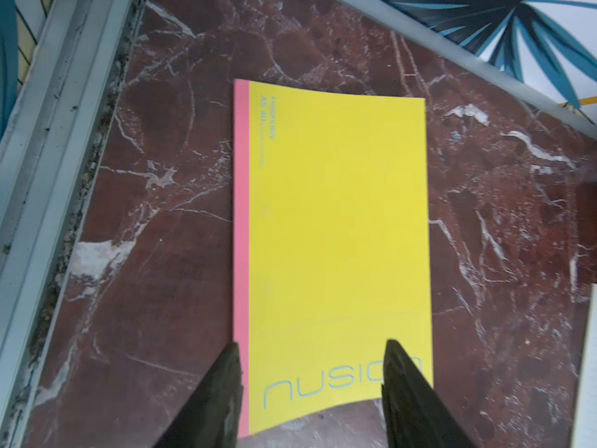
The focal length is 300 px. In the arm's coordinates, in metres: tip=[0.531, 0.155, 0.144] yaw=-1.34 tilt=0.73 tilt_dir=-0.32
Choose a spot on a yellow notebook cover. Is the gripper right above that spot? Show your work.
Yellow notebook cover: pixel (331, 226)
Going straight down, the gripper lands at: (237, 287)
Gap right in the picture ≈ 0.066 m
Gap up in the picture ≈ 0.036 m
Picture right, in the arm's axes = (cos(yaw), sin(yaw)) = (cos(-1.34), sin(-1.34)) = (0.229, -0.973)
Picture up, in the arm's axes = (-sin(yaw), cos(yaw)) = (0.973, 0.229)
Move = gap right * picture right + gap up * picture up = 0.066 * (0.229, -0.973) + 0.036 * (0.973, 0.229) = (0.050, -0.056) m
New position = tip + move = (0.531, 0.155) + (0.050, -0.056) = (0.581, 0.099) m
Length of the move = sqrt(0.050^2 + (-0.056)^2) = 0.075 m
Lined up (within 0.02 m)? 0.075 >= 0.02, so no
